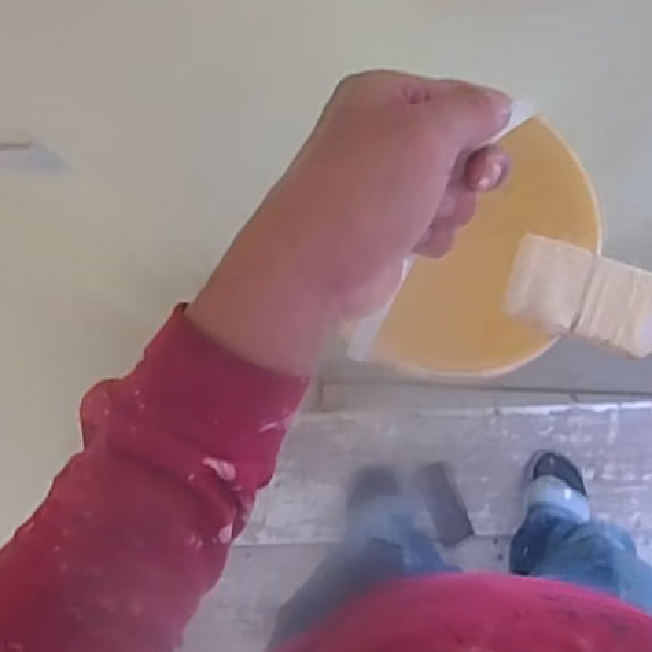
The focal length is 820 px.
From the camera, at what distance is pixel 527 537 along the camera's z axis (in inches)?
49.94

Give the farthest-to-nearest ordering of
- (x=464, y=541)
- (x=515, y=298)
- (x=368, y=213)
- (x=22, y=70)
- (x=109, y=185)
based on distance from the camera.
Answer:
(x=464, y=541) > (x=109, y=185) > (x=22, y=70) > (x=515, y=298) > (x=368, y=213)

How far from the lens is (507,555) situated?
1322 millimetres

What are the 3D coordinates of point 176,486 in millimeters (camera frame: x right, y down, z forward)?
(-53, 57, 298)

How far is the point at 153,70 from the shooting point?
99.7 centimetres

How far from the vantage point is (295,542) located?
53.92 inches

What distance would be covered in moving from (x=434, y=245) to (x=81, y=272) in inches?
31.81

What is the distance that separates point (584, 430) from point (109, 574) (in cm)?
116.5

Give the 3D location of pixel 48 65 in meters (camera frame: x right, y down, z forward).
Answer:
(-0.314, -0.297, 0.938)

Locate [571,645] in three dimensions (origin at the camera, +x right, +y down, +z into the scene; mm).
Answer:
(103, 133, 340)

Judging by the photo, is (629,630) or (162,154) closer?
(629,630)

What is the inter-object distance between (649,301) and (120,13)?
755 mm

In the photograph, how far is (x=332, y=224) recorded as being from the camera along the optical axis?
27.9 cm

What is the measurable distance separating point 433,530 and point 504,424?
0.690ft

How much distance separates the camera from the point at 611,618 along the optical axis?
38.0 centimetres

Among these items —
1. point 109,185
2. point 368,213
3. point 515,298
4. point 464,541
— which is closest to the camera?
point 368,213

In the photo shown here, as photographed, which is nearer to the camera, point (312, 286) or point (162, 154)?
point (312, 286)

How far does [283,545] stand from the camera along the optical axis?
1.37m

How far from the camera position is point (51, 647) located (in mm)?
305

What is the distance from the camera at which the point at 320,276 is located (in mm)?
283

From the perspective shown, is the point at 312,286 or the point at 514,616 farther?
the point at 514,616

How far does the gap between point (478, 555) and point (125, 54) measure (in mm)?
915

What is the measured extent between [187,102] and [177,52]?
0.208 feet
